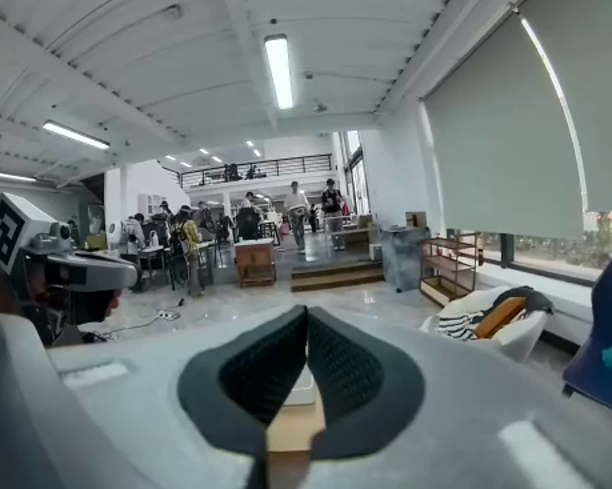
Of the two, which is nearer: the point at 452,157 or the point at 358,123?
the point at 452,157

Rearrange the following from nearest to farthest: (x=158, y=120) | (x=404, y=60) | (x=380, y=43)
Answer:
(x=380, y=43), (x=404, y=60), (x=158, y=120)

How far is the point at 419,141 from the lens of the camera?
2.364 m

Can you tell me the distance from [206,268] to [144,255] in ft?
3.988

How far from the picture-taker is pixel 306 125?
3299 mm

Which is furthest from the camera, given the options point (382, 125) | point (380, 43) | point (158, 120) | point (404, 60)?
point (382, 125)

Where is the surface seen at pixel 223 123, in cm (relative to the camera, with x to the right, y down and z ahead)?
(-148.7, -210.1, 298.8)

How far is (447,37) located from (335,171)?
391.1cm

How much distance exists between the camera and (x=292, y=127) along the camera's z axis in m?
3.286

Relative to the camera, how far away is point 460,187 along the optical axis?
2024mm

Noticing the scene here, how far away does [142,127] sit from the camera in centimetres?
219.4

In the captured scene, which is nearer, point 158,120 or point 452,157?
point 452,157

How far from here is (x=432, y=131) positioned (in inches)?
87.18

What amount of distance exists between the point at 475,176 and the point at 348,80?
6.886 ft

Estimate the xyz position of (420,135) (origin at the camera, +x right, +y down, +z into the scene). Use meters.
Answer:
(1.639, -1.476, 2.337)

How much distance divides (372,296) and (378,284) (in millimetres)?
432

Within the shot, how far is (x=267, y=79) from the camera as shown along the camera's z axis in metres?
1.853

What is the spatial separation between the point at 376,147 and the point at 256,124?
2.528m

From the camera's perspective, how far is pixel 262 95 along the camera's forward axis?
2139 millimetres

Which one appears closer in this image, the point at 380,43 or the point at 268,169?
the point at 380,43

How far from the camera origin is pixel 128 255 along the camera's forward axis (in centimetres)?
301.9

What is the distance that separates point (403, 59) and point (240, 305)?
3.994m

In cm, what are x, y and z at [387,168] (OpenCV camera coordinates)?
(160.1, -143.6, 357.1)
